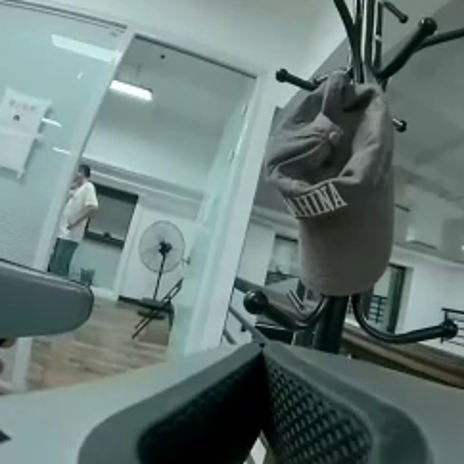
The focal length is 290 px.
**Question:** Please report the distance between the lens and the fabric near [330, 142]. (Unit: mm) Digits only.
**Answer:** 301

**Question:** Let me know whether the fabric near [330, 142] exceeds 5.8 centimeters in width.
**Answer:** Yep

